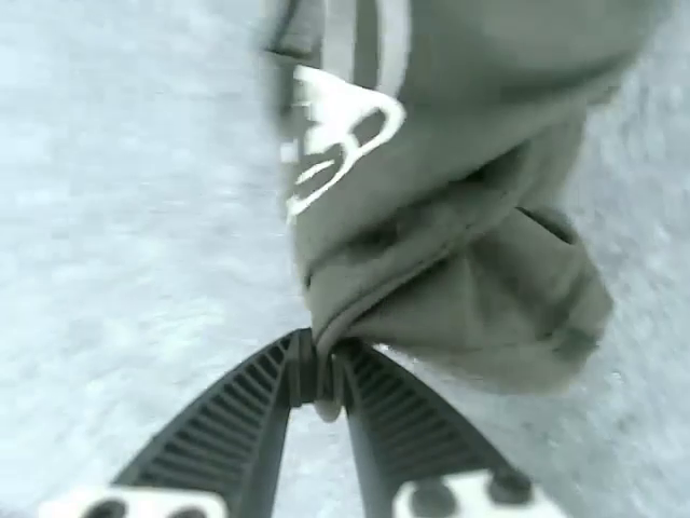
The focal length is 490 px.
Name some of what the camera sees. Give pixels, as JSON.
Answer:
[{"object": "olive shirt", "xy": [452, 216]}]

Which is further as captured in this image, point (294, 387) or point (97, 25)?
point (97, 25)

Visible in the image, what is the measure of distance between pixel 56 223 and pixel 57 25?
108 mm

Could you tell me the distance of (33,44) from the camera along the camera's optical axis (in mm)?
267

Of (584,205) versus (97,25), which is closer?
(584,205)

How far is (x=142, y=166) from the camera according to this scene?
266 millimetres

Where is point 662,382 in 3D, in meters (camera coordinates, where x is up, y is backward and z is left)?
(-0.059, -0.237, -0.156)

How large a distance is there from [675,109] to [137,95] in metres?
0.27

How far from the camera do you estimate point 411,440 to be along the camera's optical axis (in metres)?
0.09

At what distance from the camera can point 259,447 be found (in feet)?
0.30

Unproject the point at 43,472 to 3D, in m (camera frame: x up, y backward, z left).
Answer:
(-0.130, -0.298, 0.183)

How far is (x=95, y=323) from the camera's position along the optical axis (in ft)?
0.92

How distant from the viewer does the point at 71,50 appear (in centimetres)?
26.4

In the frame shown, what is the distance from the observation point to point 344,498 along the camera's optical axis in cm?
26.9

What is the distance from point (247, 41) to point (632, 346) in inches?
9.61

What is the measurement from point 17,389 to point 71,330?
0.06 meters

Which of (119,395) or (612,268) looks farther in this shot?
(119,395)

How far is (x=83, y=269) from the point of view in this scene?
0.914 feet
